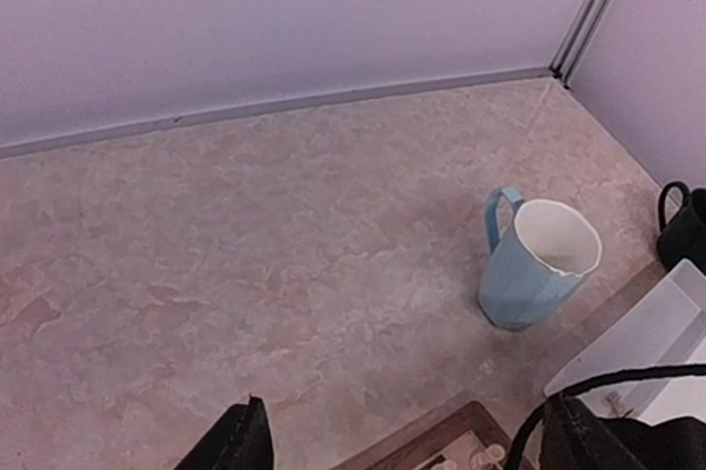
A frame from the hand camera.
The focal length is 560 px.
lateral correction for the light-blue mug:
10.1 centimeters right
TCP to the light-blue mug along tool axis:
28.7 centimeters
